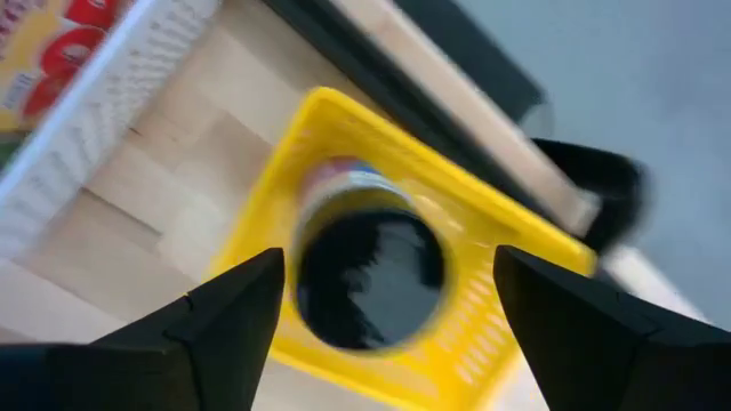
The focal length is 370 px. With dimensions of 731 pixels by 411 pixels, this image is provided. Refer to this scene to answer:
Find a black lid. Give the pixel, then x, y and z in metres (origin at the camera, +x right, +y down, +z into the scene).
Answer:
(368, 274), at (0.001, 0.018, 0.095)

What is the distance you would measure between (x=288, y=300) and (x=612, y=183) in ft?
0.63

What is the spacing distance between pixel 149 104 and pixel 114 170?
39mm

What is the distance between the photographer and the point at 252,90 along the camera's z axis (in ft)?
0.62

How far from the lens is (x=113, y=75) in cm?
11.7

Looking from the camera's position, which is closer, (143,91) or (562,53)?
(143,91)

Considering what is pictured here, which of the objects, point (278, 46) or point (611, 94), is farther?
point (611, 94)

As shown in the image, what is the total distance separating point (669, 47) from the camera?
1.09 m

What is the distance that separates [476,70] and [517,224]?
0.38 meters

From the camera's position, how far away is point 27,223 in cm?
14.6

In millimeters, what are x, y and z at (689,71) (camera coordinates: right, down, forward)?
(984, -400, 1112)

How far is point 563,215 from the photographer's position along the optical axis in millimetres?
229

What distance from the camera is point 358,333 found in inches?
3.85

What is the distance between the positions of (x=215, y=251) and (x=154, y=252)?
1.26 inches

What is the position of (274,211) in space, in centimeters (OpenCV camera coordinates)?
(-4.6, 0.4, 19.4)

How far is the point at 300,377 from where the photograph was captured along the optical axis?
0.23 meters

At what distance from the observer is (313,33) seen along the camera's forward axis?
0.17m

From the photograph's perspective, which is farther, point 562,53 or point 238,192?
point 562,53
